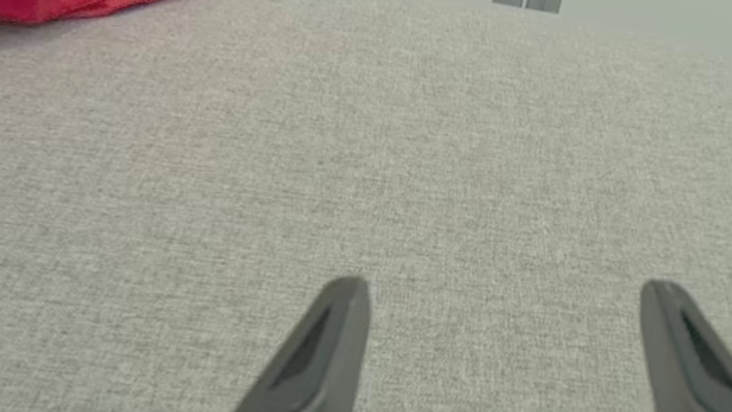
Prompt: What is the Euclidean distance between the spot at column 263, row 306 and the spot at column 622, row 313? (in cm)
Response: About 10.9 cm.

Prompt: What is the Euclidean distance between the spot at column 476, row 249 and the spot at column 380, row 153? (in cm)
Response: About 5.9 cm.

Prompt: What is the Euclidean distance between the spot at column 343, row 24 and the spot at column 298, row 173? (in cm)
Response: About 12.7 cm.

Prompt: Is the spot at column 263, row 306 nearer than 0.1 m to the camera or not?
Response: no

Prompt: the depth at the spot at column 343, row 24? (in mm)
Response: It's about 347 mm away.

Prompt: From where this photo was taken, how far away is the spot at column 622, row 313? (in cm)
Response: The depth is 20.2 cm.

